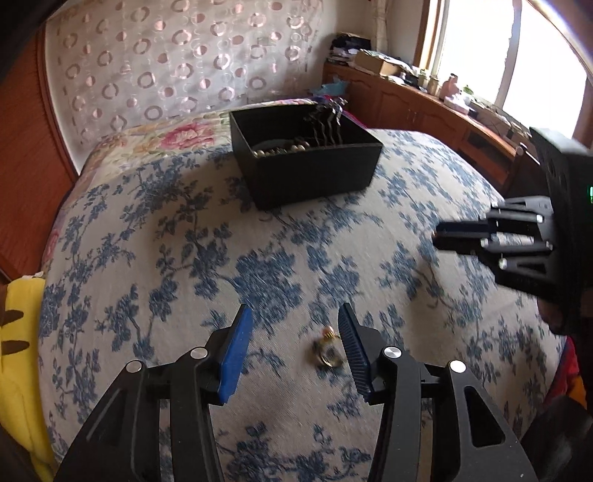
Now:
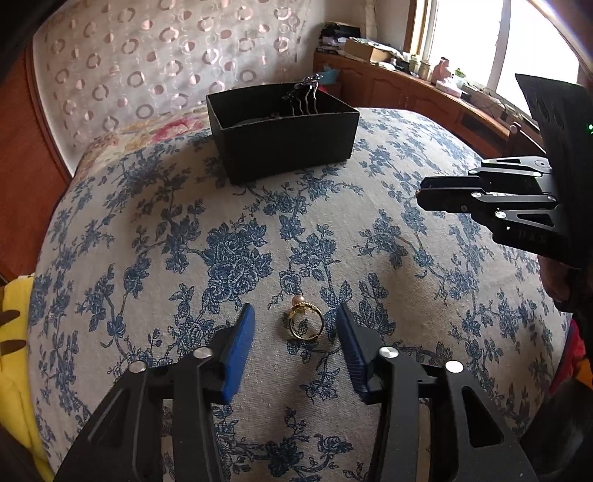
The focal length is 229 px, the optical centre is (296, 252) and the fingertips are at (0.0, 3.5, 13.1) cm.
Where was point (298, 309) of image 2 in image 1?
[327, 339]
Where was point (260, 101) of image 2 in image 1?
[282, 121]
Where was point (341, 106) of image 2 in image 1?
[364, 135]
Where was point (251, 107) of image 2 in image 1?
[274, 128]
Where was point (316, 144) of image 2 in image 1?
[341, 174]
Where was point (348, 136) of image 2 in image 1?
[370, 167]
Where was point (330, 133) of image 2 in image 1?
[354, 164]
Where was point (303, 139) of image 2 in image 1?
[330, 170]
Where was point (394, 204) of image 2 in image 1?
[410, 236]
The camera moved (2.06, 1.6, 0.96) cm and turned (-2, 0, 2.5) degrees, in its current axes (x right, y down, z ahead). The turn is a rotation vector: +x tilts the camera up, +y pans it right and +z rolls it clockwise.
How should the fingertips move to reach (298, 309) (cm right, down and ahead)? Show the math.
Same point in image 1: (327, 339)
Lens distortion: small
With the camera's turn undone = (327, 339) rotated by (2, 0, -2.5) degrees = (330, 329)
Disparity in x = 330 - 298 = 32 px
Pixels from centre = 330 - 296 = 34 px
Depth = (focal length * move right - pixels from centre * move ahead) / disparity = (229 * 2.06 - 34 * 0.96) / 32 = (471.74 - 32.64) / 32 = 439.1 / 32 = 13.7 cm
Right of the camera = (x - centre x) * depth / focal length = (298 - 296) * 13.7 / 229 = 0.1 cm
Down from the camera = (y - centre y) * depth / focal length = (309 - 252) * 13.7 / 229 = 3.4 cm
From the fingertips = (right, down, depth) - fingertips = (0.1, 3.4, 13.7) - (0.0, 3.5, 13.1) = (0.1, -0.1, 0.6) cm
If I closed now, would that point be between the fingertips? maybe
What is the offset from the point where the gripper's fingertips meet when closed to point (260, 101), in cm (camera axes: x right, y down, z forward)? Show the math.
Same point in image 1: (282, 121)
Lens distortion: too large to triangulate
Depth ≈ 23.7 cm
Right of the camera ≈ -4.5 cm
Down from the camera ≈ -18.9 cm
From the fingertips = (right, down, depth) - fingertips = (-4.5, -18.9, 23.7) - (0.0, 3.5, 13.1) = (-4.5, -22.4, 10.6) cm
If I closed now, would that point be between the fingertips? no
